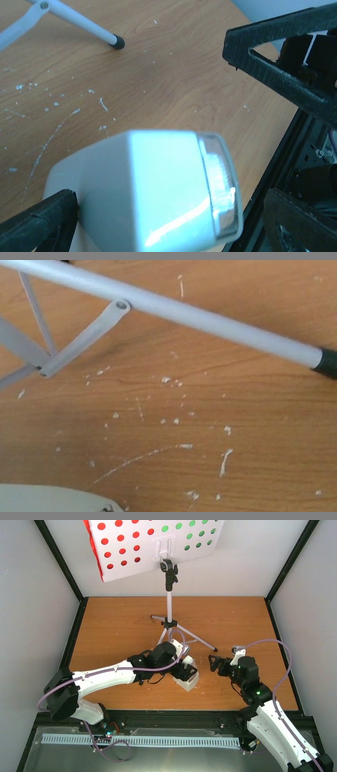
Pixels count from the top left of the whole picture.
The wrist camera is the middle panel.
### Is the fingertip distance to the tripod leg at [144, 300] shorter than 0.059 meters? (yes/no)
no

